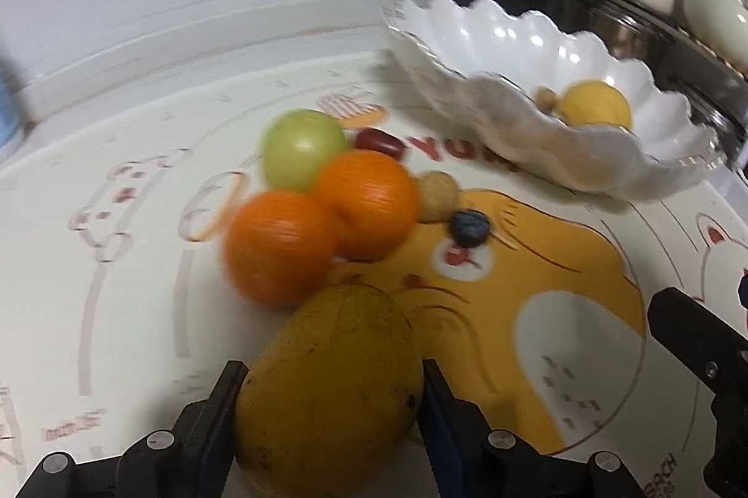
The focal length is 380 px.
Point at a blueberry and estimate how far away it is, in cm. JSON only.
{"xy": [468, 225], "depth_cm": 16.9}
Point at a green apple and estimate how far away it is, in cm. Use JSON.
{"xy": [302, 139], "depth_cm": 16.9}
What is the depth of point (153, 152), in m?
0.232
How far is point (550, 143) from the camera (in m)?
0.158
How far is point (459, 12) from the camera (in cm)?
28.8
